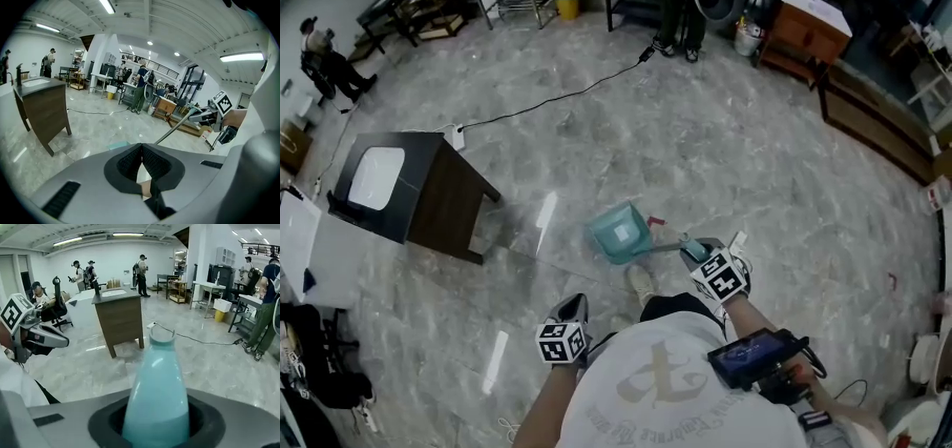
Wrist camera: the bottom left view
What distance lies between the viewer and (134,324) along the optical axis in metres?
1.205

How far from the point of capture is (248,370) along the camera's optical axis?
83.3cm

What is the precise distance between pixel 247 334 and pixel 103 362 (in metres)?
2.397

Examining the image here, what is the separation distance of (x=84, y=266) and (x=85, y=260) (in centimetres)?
26.6

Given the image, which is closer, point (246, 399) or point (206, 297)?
point (246, 399)

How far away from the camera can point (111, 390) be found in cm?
98.9

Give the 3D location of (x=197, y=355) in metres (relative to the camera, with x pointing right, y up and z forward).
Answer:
(0.755, -0.273, 1.206)

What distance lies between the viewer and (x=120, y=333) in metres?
1.208

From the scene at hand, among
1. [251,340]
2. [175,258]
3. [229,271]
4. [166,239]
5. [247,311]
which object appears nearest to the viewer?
[251,340]

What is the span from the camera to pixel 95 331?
6.596 ft

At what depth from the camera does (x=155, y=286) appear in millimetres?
4754

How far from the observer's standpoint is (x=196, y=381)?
0.923 meters

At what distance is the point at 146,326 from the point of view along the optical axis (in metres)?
1.969

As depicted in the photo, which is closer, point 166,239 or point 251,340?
point 251,340

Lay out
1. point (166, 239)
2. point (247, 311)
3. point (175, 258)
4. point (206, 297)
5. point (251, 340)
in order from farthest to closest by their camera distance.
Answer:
point (175, 258) > point (166, 239) > point (206, 297) > point (247, 311) > point (251, 340)

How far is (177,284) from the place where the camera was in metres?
3.304

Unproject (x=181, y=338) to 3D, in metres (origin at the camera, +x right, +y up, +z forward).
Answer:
(0.670, -0.041, 1.547)

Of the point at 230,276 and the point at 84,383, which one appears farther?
the point at 230,276

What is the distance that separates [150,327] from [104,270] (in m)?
4.022

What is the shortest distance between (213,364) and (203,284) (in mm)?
1898

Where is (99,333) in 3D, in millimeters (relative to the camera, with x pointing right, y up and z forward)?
(-766, 55, 1923)

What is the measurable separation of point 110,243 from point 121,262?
3.187 feet

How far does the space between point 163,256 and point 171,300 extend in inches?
116.91
